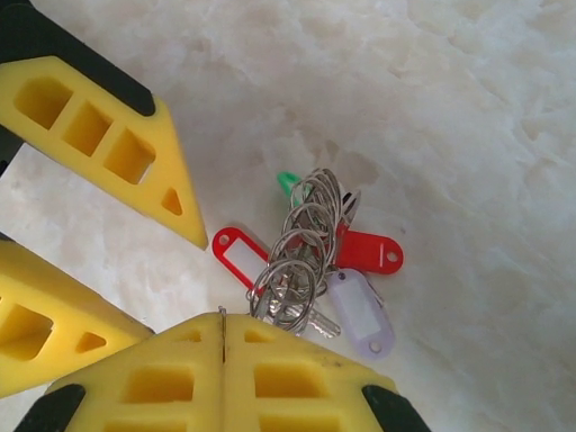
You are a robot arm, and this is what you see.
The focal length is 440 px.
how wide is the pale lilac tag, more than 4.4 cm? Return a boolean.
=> False
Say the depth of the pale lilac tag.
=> Somewhere near 24.0 cm.
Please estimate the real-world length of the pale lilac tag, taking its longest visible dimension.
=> Maybe 4.9 cm.
